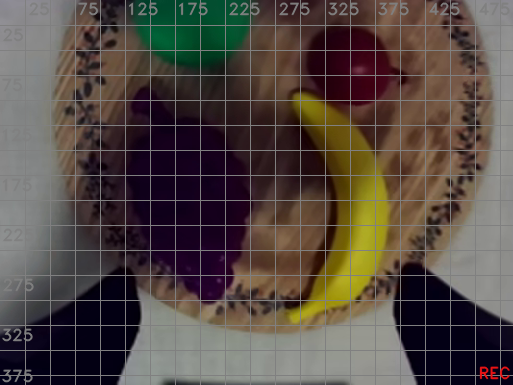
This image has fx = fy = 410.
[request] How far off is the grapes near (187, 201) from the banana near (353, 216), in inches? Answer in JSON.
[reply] {"result_in": 3.9}
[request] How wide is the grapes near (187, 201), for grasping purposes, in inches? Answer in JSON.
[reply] {"result_in": 2.4}
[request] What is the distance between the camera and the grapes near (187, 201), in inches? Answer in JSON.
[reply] {"result_in": 8.2}
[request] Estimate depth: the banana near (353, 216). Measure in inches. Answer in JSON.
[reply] {"result_in": 9.5}
